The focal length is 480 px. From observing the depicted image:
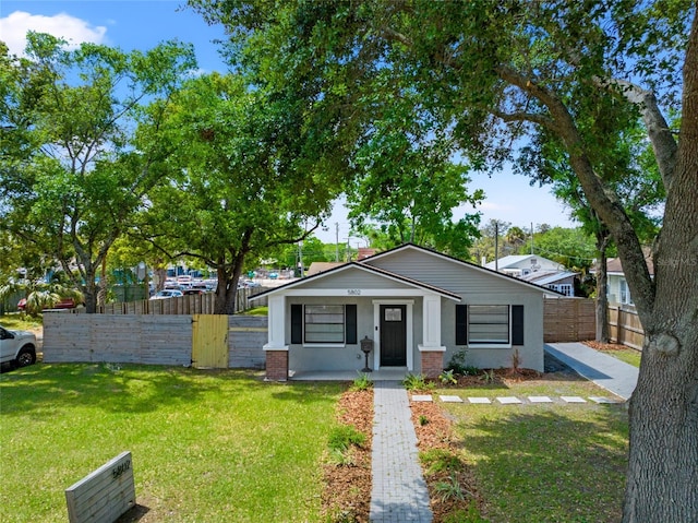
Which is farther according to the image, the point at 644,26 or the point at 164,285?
the point at 164,285

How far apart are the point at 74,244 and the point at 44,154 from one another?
3.03 metres

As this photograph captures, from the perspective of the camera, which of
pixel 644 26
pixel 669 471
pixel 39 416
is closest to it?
pixel 669 471

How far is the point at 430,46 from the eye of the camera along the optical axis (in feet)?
19.2

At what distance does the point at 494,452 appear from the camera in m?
7.90

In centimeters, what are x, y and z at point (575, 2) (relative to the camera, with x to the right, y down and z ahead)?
(267, -305, 564)

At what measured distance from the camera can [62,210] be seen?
47.9 feet

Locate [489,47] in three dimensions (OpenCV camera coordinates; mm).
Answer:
(1651, -2519, 5621)

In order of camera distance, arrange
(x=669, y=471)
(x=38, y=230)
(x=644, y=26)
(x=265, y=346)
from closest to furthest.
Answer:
(x=669, y=471) → (x=644, y=26) → (x=265, y=346) → (x=38, y=230)

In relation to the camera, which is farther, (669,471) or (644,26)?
(644,26)

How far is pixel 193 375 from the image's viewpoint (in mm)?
14141

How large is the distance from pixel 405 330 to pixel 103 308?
1153 centimetres

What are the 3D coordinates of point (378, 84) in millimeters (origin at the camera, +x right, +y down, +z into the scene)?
(463, -2727, 7363)

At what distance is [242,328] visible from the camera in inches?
599

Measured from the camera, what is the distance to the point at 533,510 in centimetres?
589

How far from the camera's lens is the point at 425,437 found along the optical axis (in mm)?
8742

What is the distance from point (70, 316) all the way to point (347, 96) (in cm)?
1326

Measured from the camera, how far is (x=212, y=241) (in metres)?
20.2

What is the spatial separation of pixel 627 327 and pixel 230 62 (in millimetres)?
17177

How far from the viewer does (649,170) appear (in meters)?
17.9

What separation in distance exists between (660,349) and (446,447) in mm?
4343

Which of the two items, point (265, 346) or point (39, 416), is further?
point (265, 346)

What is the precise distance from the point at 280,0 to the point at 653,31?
500cm
